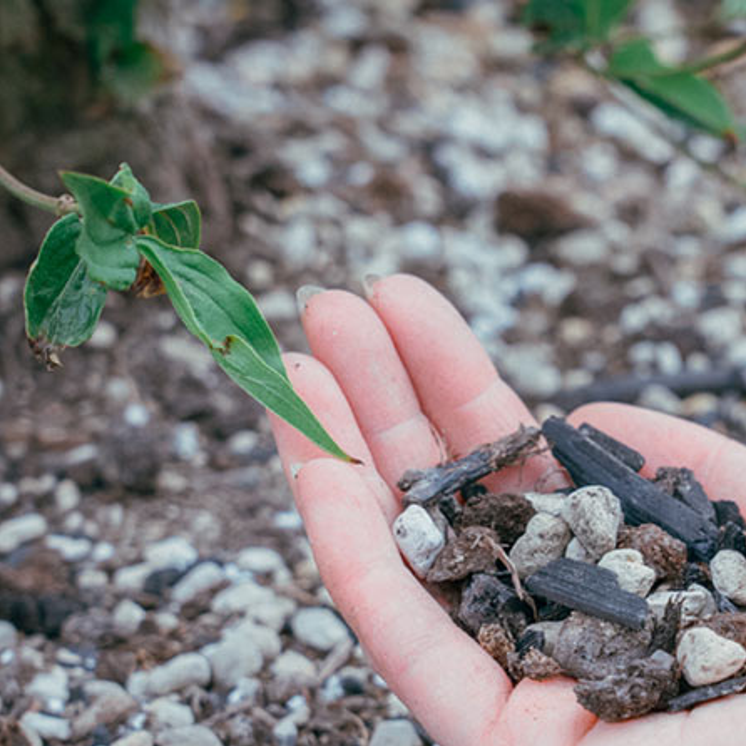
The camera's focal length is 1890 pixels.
Q1. Figure out the length of the black charcoal piece at (629, 487). [meters] Just the number.
A1. 0.045

Q2. The black charcoal piece at (629, 487) from the handful of biochar at (602, 572), distance in meters? Just the number.
A2. 0.027

